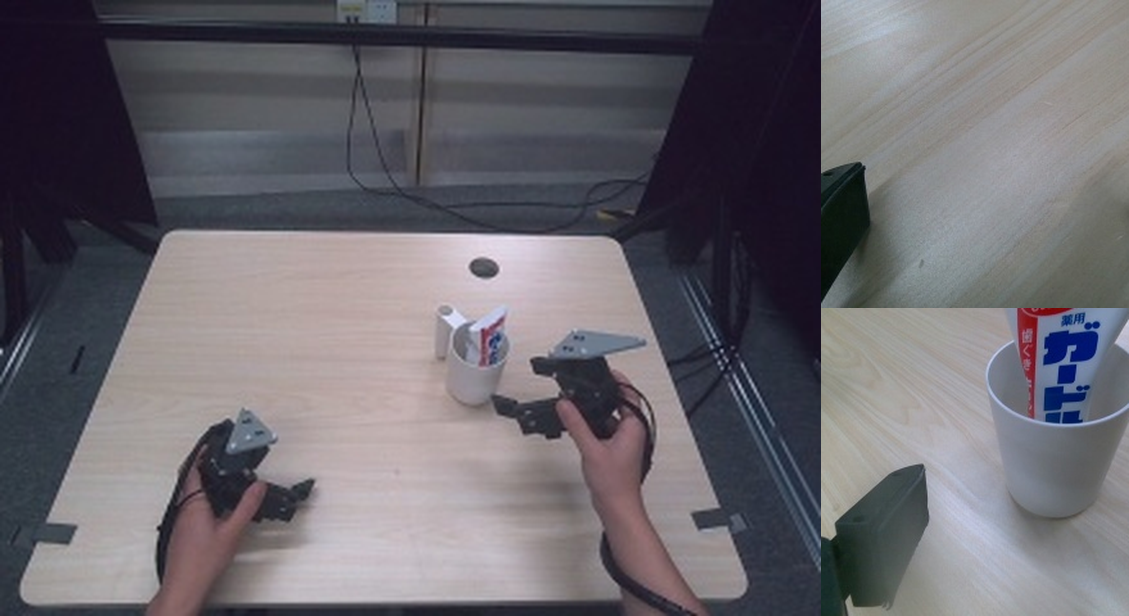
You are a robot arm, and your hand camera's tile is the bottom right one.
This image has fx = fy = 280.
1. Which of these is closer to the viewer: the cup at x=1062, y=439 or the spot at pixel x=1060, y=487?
the cup at x=1062, y=439
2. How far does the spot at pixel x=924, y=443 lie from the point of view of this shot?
~25.4 centimeters
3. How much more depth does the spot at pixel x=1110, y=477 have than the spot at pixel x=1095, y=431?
~8.8 centimeters
